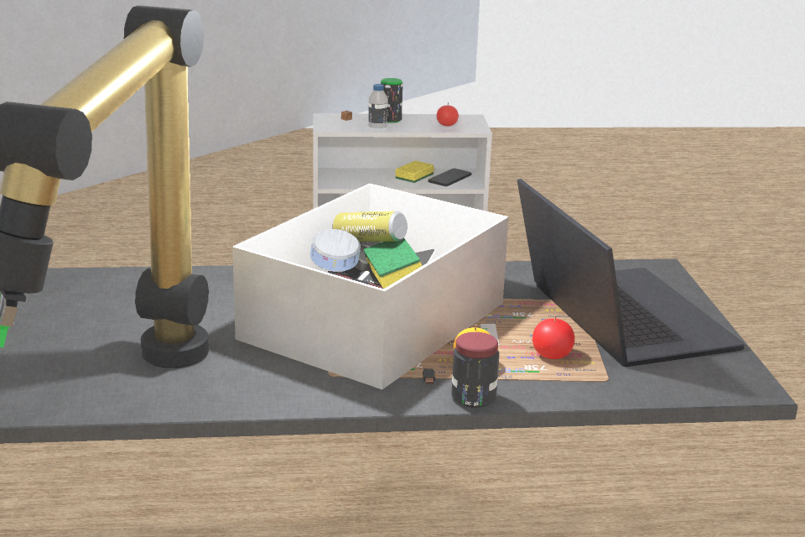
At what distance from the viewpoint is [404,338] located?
1.864 meters

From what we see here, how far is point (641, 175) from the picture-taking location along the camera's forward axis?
19.306 ft

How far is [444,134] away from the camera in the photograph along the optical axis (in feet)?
11.142

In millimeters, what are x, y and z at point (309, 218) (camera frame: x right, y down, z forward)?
(-165, -89, 2082)

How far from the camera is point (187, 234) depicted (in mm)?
1847

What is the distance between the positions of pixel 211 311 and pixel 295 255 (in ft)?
0.599

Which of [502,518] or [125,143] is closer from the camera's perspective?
[502,518]

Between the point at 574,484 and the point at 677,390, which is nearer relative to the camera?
the point at 677,390

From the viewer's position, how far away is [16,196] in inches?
53.48

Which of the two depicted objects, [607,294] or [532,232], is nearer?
[607,294]

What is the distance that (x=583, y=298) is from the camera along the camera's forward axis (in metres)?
2.010

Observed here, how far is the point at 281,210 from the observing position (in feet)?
17.341

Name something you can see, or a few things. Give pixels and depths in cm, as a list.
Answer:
- plug (428, 376): 186.8 cm
- jar (475, 369): 176.9 cm

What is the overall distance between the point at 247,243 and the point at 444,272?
0.330 metres

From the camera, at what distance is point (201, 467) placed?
3335 millimetres

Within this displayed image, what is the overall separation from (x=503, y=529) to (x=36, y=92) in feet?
10.320

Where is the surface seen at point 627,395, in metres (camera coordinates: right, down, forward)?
(0.356, 0.201, 1.849)

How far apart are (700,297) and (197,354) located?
951 mm
